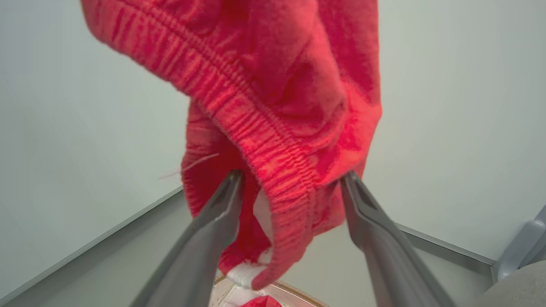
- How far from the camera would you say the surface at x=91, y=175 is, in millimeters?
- Close to 569 mm.
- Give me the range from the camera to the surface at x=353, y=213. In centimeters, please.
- About 8.5 cm.
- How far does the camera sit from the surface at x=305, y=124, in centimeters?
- The depth is 9.5 cm.
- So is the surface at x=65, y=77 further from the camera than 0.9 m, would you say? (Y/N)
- N.
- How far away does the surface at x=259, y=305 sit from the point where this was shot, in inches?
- Roughly 17.5 in from the viewpoint.
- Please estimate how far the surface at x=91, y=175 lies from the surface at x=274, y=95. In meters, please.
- Straight line: 0.644 m.
